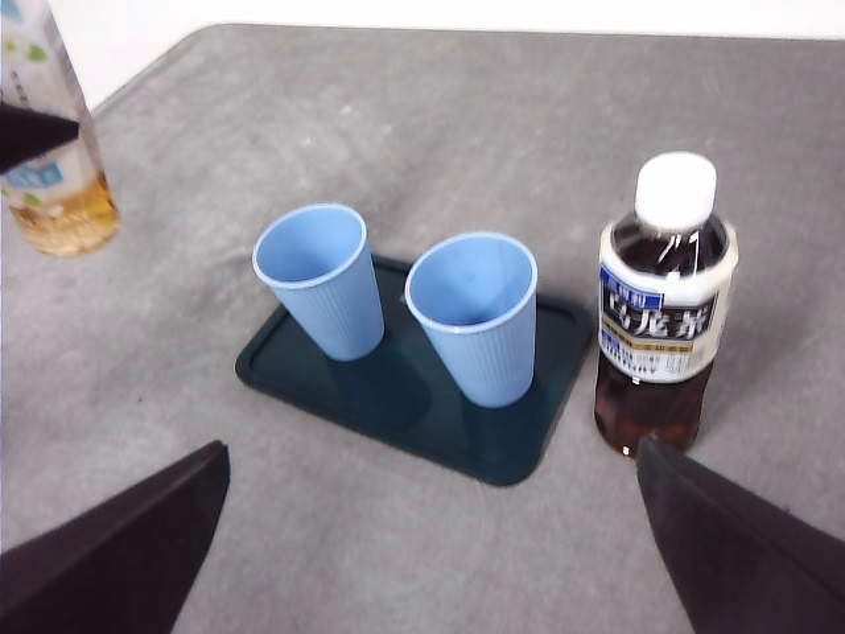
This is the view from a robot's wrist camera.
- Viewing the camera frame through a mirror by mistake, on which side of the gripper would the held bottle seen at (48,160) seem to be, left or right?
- Right
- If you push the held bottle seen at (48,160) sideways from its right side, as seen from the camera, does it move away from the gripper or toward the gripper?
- Away from the gripper
